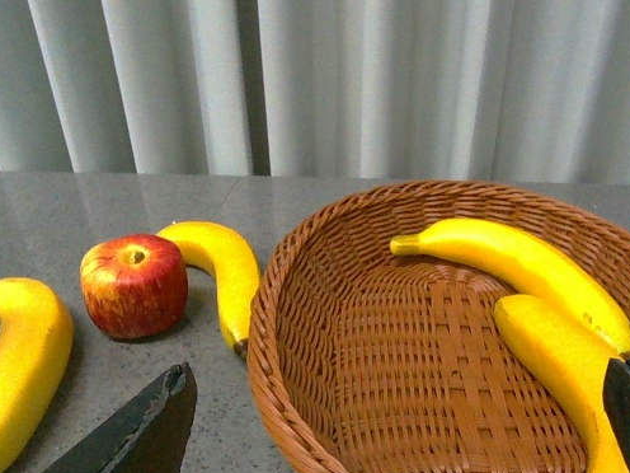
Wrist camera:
pixel (x=126, y=464) distance to camera: 7.3 cm
pixel (x=542, y=232) distance from pixel (x=584, y=193): 24.0 cm
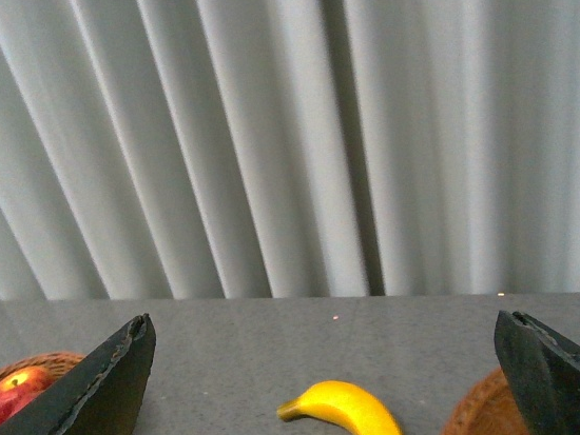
pixel (x=522, y=304) distance to camera: 51.9 cm
pixel (x=206, y=223) distance from pixel (x=522, y=304): 44.2 cm
